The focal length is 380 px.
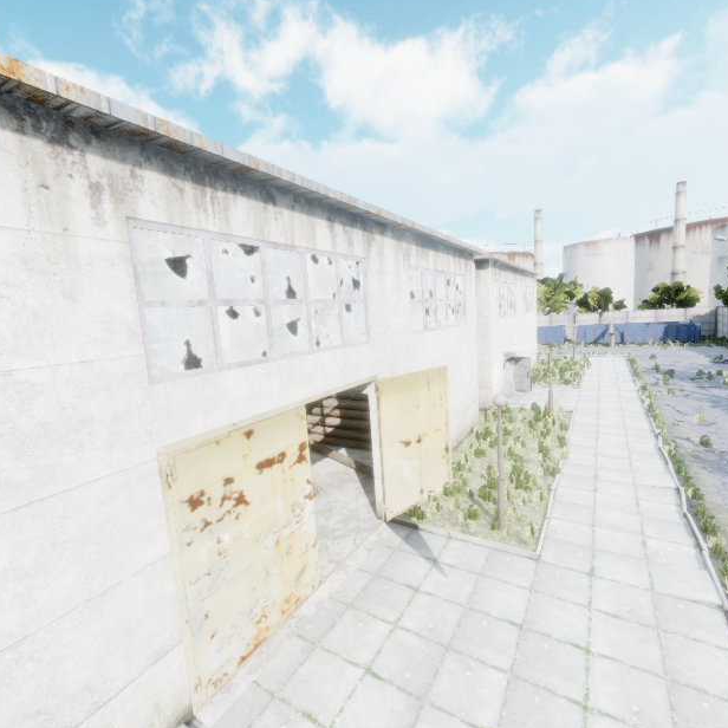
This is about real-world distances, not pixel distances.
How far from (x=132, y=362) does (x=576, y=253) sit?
296 ft

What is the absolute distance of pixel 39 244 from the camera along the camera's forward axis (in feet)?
12.8

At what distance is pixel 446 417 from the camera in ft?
37.3

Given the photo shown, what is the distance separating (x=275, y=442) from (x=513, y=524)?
6822 millimetres

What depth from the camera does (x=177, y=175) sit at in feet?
16.9

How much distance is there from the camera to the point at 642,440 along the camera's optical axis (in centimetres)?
1487

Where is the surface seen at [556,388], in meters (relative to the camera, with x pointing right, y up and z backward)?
(12.62, -1.60, -24.79)

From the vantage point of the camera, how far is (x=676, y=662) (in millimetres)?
5831

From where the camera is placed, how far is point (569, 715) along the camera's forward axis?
519 cm

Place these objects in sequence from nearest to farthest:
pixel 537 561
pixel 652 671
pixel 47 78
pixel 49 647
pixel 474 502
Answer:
pixel 47 78
pixel 49 647
pixel 652 671
pixel 537 561
pixel 474 502

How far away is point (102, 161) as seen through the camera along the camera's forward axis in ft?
14.4

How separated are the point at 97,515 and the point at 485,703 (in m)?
5.83

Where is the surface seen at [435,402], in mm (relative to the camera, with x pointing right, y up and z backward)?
(2093, -1122, -11027)

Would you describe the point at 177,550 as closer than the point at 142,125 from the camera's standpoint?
No

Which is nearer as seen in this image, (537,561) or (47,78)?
(47,78)

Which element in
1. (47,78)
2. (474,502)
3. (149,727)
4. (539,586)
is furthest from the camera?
(474,502)

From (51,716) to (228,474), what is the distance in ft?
9.87

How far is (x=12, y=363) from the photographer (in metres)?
3.74

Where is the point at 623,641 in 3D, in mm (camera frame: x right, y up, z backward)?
(4297, -4587, -6255)

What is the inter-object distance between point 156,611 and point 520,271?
27.5 m

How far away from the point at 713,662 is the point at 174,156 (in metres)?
10.8

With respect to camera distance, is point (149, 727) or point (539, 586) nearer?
point (149, 727)

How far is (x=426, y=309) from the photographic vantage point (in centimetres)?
1840
